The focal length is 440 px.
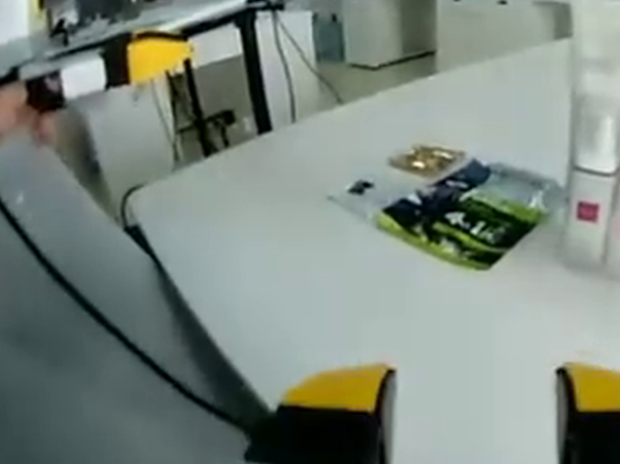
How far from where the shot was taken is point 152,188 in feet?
1.718

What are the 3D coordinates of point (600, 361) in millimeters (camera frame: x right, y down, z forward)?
(159, 82, 204)

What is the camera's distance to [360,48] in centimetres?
368.4

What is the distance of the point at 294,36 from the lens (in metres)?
2.095

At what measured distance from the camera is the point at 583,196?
0.232m

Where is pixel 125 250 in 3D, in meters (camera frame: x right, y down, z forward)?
(-0.166, 0.020, 0.363)

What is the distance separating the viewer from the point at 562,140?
0.442 meters

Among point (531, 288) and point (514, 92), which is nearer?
point (531, 288)

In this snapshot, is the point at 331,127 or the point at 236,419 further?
the point at 331,127

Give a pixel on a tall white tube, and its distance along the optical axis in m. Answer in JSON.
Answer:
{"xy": [606, 125], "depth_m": 0.202}

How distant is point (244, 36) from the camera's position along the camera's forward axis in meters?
0.832

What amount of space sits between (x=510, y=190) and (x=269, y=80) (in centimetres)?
192.2

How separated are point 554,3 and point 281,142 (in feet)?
8.531

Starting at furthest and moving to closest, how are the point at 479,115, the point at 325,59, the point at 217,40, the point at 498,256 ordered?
the point at 325,59 → the point at 217,40 → the point at 479,115 → the point at 498,256

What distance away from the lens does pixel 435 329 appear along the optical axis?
263mm

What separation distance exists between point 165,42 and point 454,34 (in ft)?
9.955

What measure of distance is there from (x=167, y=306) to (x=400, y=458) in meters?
0.219

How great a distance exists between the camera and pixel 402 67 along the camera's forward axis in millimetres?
3596

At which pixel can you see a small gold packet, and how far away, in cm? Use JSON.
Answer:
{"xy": [427, 161], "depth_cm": 45.4}
